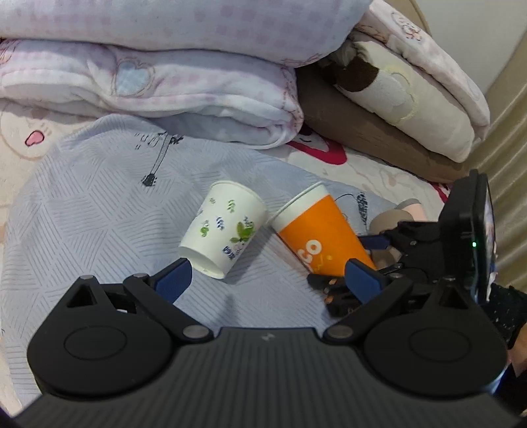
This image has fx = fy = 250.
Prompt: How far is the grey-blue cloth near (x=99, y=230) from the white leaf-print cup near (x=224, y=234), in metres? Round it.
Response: about 0.14 m

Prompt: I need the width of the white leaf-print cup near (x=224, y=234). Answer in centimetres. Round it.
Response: about 6 cm

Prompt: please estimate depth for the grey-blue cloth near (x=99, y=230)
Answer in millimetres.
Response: about 212 mm

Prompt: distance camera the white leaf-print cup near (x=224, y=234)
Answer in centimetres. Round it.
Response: about 21 cm

